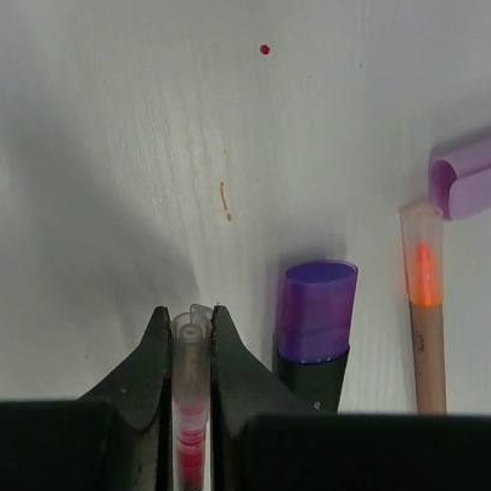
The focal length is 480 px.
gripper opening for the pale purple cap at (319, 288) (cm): 2.6
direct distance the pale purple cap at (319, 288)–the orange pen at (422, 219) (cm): 5.2
